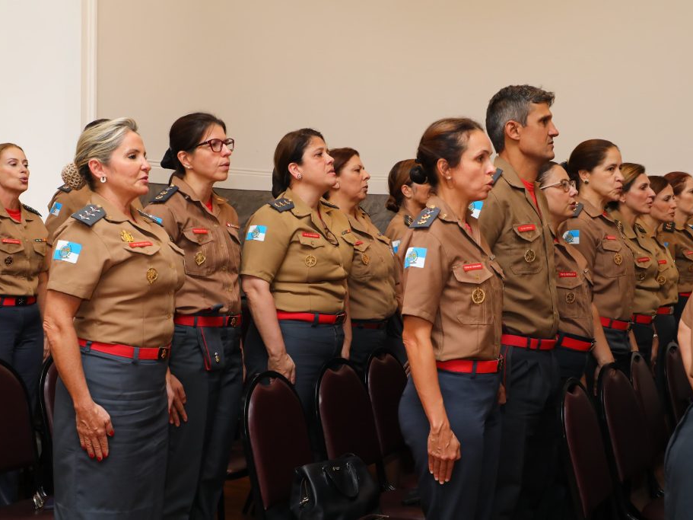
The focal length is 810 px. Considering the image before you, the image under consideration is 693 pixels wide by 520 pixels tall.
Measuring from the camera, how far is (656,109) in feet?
22.1

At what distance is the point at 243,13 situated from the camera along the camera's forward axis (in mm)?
5234

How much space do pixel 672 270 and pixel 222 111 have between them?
281cm

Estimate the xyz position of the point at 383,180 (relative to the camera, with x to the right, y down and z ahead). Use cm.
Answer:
(29, -61, 622)

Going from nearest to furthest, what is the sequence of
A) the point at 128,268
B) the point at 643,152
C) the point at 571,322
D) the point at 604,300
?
the point at 128,268, the point at 571,322, the point at 604,300, the point at 643,152

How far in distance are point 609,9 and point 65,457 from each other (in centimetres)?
599

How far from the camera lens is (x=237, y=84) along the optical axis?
5.19m

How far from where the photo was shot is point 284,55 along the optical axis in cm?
555

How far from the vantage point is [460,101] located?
21.7 ft

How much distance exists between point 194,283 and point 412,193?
1.93 metres

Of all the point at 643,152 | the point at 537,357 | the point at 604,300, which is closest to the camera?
the point at 537,357

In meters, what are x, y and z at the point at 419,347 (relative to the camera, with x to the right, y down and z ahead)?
(0.19, 0.23, 2.15)

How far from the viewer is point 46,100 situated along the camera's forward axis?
436cm

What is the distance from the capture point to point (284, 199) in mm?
3237

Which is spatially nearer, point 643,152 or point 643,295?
point 643,295

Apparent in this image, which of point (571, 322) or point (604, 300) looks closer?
point (571, 322)

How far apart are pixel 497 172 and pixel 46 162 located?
2.74m

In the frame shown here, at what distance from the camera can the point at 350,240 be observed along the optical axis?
3620mm

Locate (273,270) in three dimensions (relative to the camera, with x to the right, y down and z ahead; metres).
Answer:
(-0.28, 0.04, 3.07)

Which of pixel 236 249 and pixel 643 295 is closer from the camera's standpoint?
pixel 236 249

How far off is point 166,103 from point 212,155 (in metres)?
1.81

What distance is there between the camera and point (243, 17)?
5.23 m

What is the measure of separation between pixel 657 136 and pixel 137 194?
5515 mm
